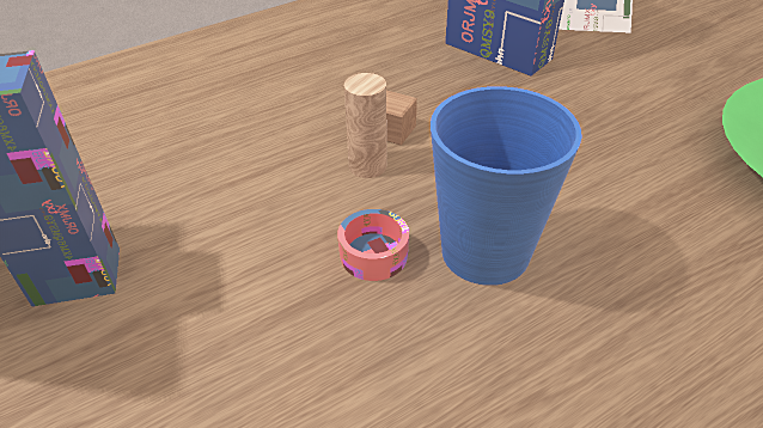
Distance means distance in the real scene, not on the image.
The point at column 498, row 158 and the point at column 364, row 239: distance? Roughly 103 millimetres.
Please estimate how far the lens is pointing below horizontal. Roughly 42 deg.
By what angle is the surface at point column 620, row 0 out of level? Roughly 38 deg.
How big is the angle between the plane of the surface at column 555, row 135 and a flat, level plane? Roughly 83 deg.
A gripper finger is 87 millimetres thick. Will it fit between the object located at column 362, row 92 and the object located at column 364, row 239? No.
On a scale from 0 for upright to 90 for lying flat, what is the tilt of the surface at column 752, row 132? Roughly 68 deg.
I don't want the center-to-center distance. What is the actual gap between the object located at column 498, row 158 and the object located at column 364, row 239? Roughly 20 millimetres.
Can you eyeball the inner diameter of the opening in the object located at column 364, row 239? Roughly 37 millimetres.
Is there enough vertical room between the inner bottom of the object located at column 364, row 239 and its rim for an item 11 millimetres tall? Yes.
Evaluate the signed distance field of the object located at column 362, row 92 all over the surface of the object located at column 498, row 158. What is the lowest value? Roughly 70 millimetres.
